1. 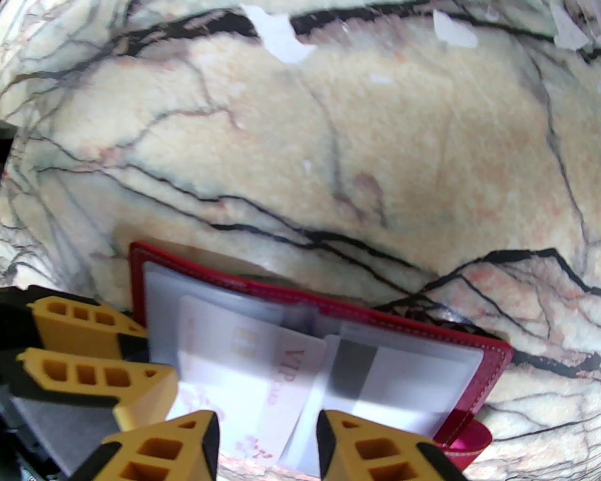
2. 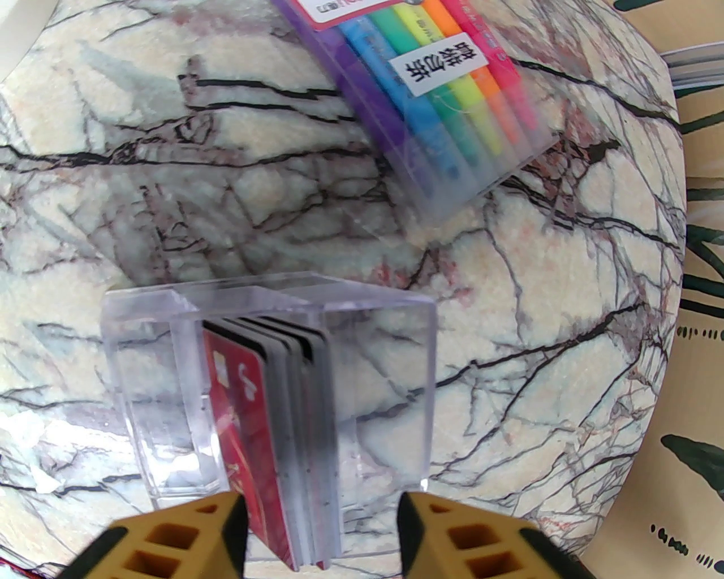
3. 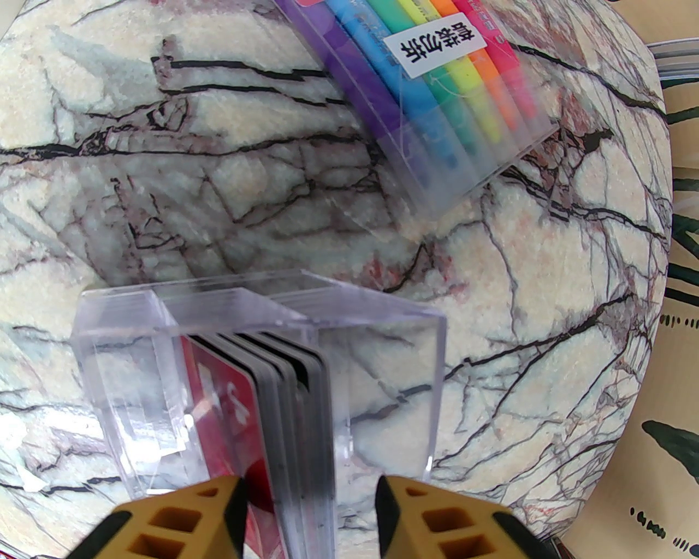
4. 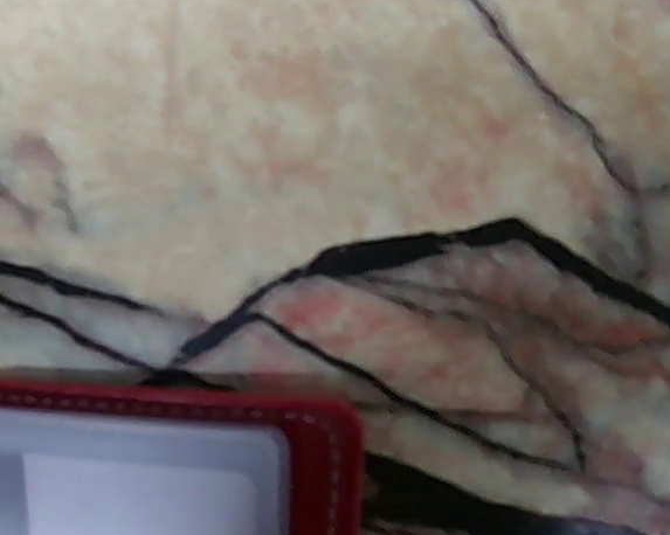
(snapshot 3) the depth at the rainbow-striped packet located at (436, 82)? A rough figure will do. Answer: Approximately 122 mm.
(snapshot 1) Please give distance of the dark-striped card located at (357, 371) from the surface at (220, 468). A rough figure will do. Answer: Approximately 134 mm.
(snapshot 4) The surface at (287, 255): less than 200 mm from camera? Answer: Yes.
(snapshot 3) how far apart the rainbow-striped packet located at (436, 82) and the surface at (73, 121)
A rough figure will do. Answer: Approximately 146 mm.
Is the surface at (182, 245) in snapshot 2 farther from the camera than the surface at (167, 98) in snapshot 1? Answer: Yes.
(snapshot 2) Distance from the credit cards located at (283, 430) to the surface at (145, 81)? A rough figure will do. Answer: Approximately 150 mm.
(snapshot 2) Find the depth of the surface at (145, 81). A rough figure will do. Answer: Approximately 131 mm.
